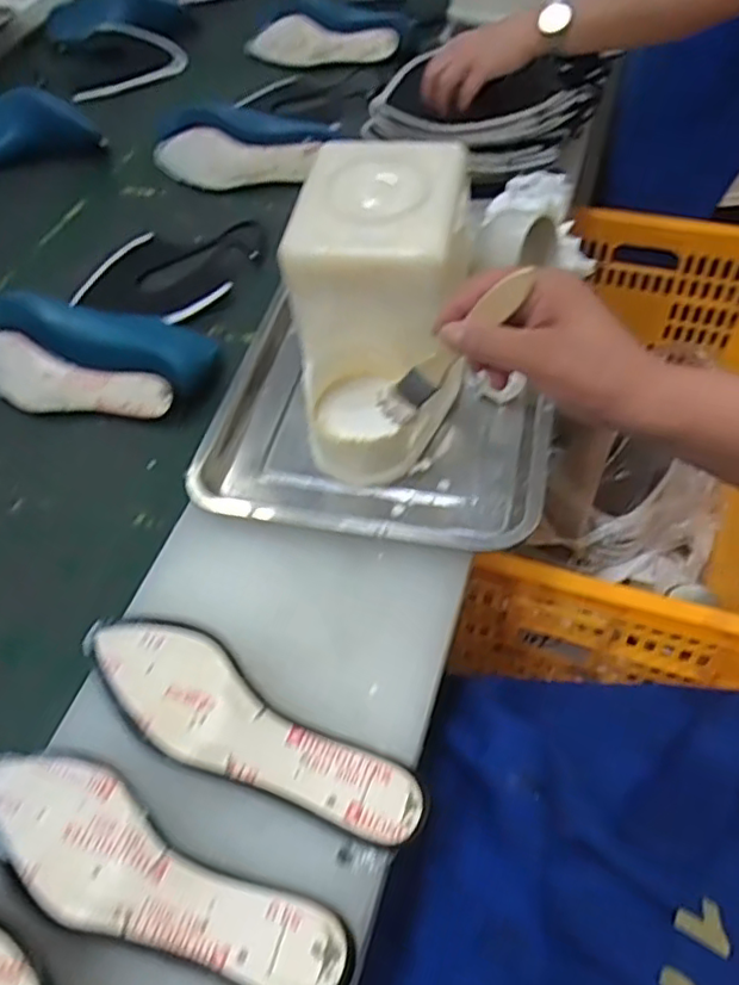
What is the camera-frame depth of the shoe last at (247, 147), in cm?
98.5
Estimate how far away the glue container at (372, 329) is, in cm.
58.2
